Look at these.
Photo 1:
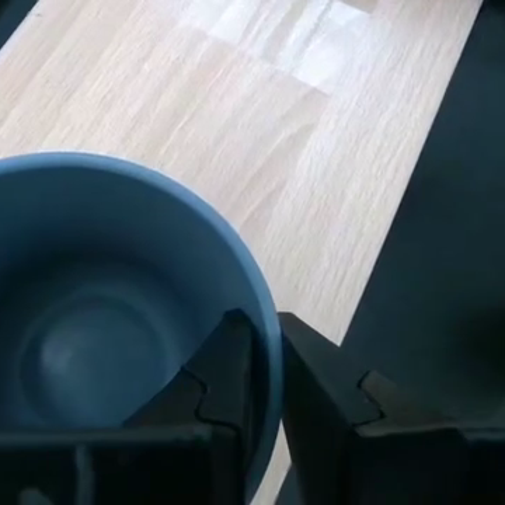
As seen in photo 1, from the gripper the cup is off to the left.
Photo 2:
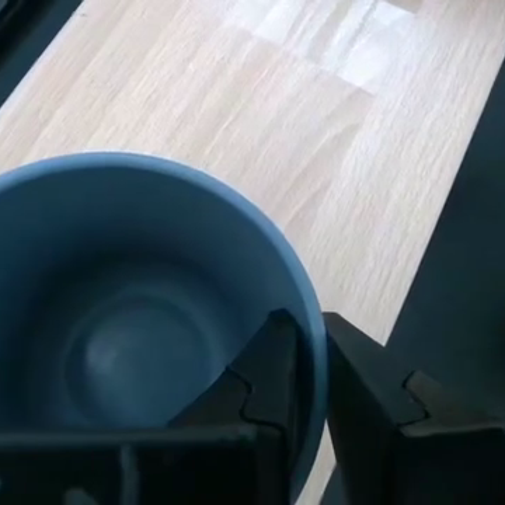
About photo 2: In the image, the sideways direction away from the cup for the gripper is right.
